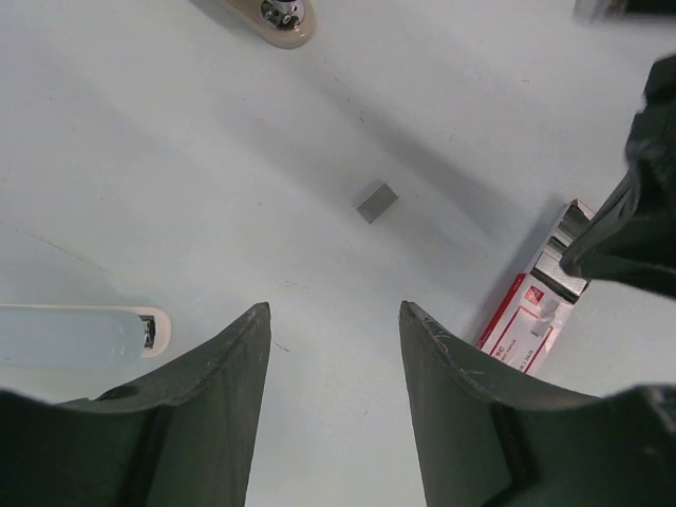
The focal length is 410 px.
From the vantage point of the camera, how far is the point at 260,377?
0.417 ft

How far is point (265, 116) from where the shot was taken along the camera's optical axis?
265 mm

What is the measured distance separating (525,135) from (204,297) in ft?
0.783

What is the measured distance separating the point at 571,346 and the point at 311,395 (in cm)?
17.5

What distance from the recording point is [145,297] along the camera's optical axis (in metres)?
0.246

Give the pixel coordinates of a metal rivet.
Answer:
(278, 15)

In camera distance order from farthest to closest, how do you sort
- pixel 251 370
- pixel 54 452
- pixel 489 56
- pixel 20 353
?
pixel 489 56 → pixel 20 353 → pixel 251 370 → pixel 54 452

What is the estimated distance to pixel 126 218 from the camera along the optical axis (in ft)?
0.817

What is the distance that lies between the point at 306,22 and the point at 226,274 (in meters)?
0.172

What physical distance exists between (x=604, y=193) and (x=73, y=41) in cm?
36.4

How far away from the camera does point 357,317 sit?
0.258 meters

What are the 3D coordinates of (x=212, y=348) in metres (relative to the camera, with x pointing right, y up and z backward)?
(-0.031, -0.022, -0.100)

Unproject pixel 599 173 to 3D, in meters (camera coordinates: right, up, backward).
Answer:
(0.181, 0.058, -0.287)

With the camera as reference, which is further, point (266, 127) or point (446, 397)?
point (266, 127)

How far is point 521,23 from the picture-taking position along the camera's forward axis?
0.290m

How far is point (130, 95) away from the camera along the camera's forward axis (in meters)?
0.256

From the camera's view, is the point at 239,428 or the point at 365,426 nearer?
the point at 239,428

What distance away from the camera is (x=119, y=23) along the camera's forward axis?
259 millimetres
